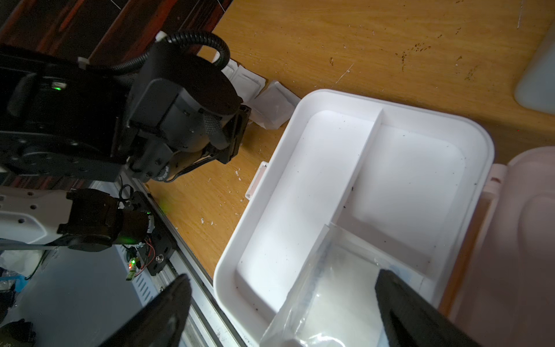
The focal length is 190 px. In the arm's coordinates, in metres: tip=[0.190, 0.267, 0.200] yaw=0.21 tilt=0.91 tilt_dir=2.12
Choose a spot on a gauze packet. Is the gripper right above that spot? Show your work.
Gauze packet: pixel (330, 285)
Going straight down, the gripper lands at: (318, 271)
Gap right in the image ≈ 0.008 m
Gap up in the image ≈ -0.011 m
Image right, in the arm's axes = (cos(yaw), sin(yaw)) = (cos(0.21), sin(0.21)) = (0.978, 0.208)
Image up, in the arm's axes = (-sin(yaw), cos(yaw)) = (-0.208, 0.978)
Move = gap right · image right + gap up · image up = 0.008 · (0.978, 0.208) + (-0.011) · (-0.208, 0.978) = (0.010, -0.009) m
Goal = tip + move = (0.190, 0.267) + (0.010, -0.009) = (0.200, 0.258) m
Distance to move = √(0.010² + (-0.009)²) = 0.013 m
Lined up (within 0.02 m)? 0.013 < 0.02, so yes
